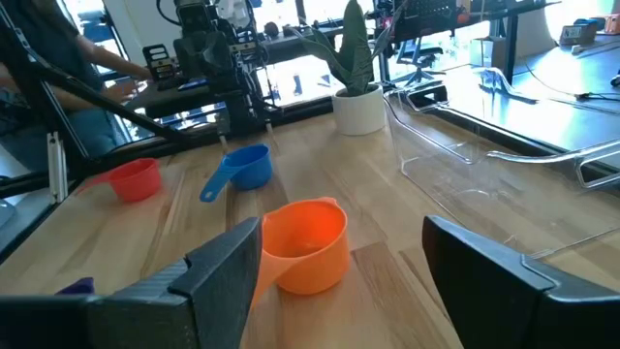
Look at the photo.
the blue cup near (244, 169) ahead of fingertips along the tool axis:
33.7 centimeters
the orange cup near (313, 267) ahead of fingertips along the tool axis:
12.1 centimeters
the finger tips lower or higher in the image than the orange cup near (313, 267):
higher
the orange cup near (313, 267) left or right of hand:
left
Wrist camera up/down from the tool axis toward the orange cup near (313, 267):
down
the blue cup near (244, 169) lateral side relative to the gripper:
left
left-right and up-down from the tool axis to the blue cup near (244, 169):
left: 11.5 centimeters; down: 9.6 centimeters
